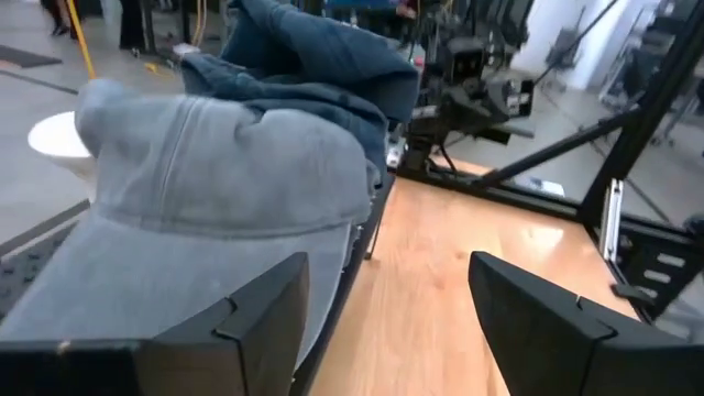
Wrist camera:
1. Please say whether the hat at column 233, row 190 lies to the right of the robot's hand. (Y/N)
N
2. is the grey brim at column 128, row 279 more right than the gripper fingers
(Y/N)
N
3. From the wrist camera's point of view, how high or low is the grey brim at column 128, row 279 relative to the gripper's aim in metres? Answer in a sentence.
From the hand camera's perspective, the grey brim at column 128, row 279 is offset from the gripper centerline by 0.030 m down.
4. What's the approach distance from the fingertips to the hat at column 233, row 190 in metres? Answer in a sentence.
The along-axis distance from the fingertips to the hat at column 233, row 190 works out to 0.077 m.
